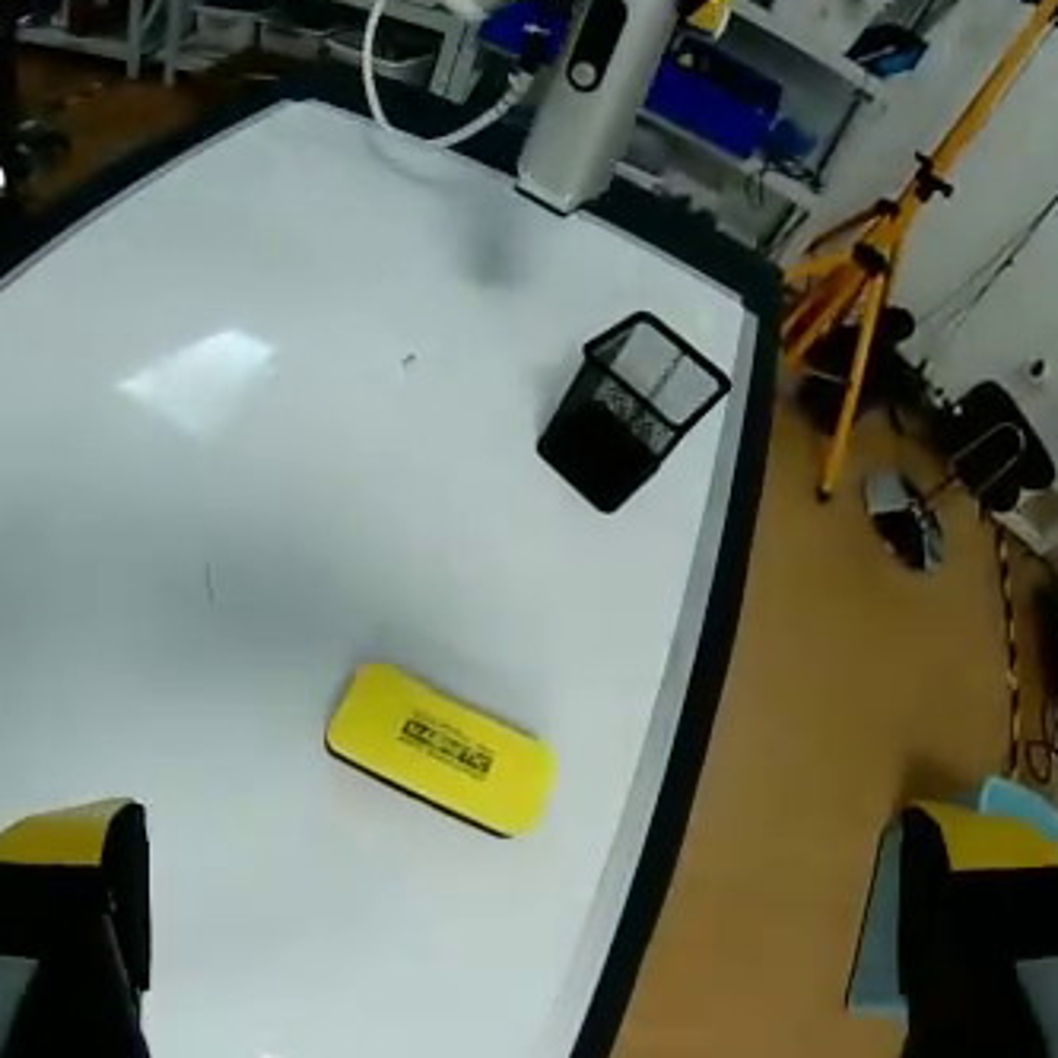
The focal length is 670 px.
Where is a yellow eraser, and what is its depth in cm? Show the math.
Position in the image: (478, 767)
Endpoints: (345, 702), (544, 802)
Apparent size = √((544 − 345)² + (802 − 702)²) = 223 px
Actual size ≈ 10.8 cm
Depth = focal length × actual size / apparent size = 670 × 10.8 / 223 = 32.4 cm
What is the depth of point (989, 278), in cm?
196.1
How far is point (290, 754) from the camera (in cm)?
30.5
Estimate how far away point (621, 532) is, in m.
0.446
